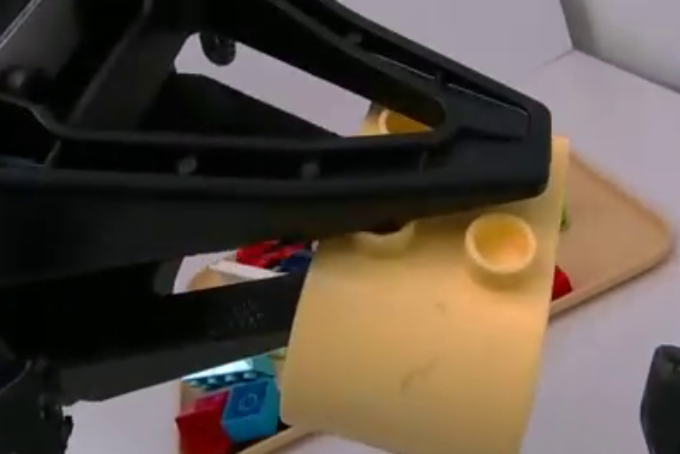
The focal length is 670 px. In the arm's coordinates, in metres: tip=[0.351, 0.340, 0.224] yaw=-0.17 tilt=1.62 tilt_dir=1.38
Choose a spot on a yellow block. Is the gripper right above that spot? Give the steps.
Yellow block: pixel (429, 333)
Where the gripper would land: (353, 389)
Offset right in the picture ≈ 0.014 m
Offset up in the picture ≈ -0.004 m
Picture right, in the arm's axes = (cos(yaw), sin(yaw)) = (cos(-0.17), sin(-0.17)) = (0.986, -0.169)
Picture up, in the arm's axes = (-sin(yaw), cos(yaw)) = (0.169, 0.986)
Move = offset right * picture right + offset up * picture up = 0.014 * (0.986, -0.169) + (-0.004) * (0.169, 0.986) = (0.013, -0.006) m
Goal = tip + move = (0.351, 0.340) + (0.013, -0.006) = (0.364, 0.334) m
Distance to move = sqrt(0.013^2 + (-0.006)^2) = 0.014 m
Lined up (within 0.02 m)? 0.014 < 0.02, so yes
